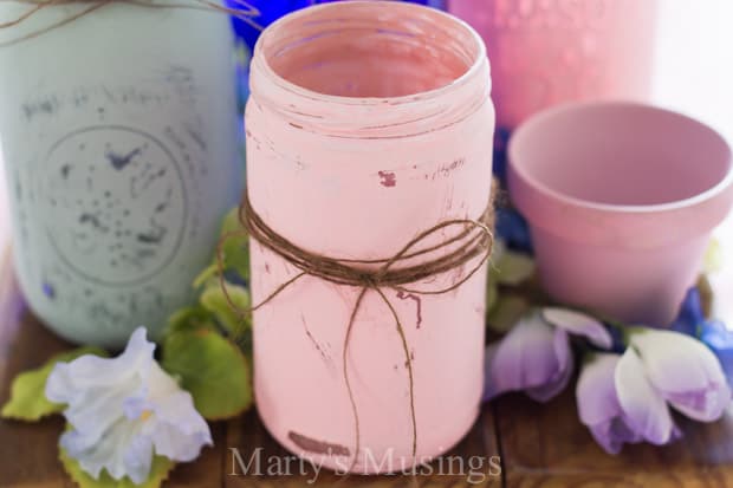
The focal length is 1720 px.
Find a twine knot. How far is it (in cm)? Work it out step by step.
Position in the image: (375, 274)
Edges: (221, 279), (481, 267)
Apparent size = sqrt((481 - 221)^2 + (279 - 267)^2) = 260 px
Actual size ≈ 8.1 cm
Distance = focal length * actual size / apparent size = 1720 * 8.1 / 260 = 53.6 cm
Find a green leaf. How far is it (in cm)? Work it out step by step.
Position in the image: (209, 372)
Edges: (173, 333), (245, 409)
Apparent size = sqrt((245 - 173)^2 + (409 - 333)^2) = 105 px
Actual size ≈ 3.6 cm
Distance = focal length * actual size / apparent size = 1720 * 3.6 / 105 = 59.0 cm
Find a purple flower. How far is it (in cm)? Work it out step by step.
Position in the image: (539, 353)
Edges: (484, 391), (594, 319)
Apparent size = sqrt((594 - 484)^2 + (391 - 319)^2) = 131 px
Actual size ≈ 4.6 cm
Distance = focal length * actual size / apparent size = 1720 * 4.6 / 131 = 60.4 cm
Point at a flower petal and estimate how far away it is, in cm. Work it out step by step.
Position in the image: (642, 401)
Edges: (621, 357), (662, 443)
Apparent size = sqrt((662 - 621)^2 + (443 - 357)^2) = 95 px
Actual size ≈ 3.2 cm
Distance = focal length * actual size / apparent size = 1720 * 3.2 / 95 = 57.9 cm
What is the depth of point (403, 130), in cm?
50.8
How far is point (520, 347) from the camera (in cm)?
59.7
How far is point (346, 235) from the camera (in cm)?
52.5
